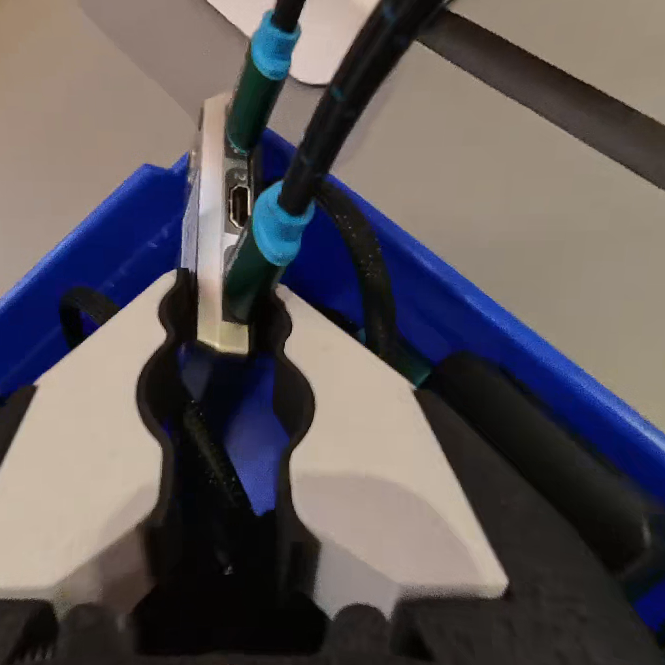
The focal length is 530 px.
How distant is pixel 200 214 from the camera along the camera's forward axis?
13.9 centimetres

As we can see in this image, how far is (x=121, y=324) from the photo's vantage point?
105mm

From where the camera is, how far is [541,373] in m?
0.140

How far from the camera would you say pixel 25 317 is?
178 mm

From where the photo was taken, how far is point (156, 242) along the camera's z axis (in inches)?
7.77

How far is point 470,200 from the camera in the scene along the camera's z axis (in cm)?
26.5

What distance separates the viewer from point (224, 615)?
0.617 ft

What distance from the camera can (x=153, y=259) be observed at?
0.201 metres
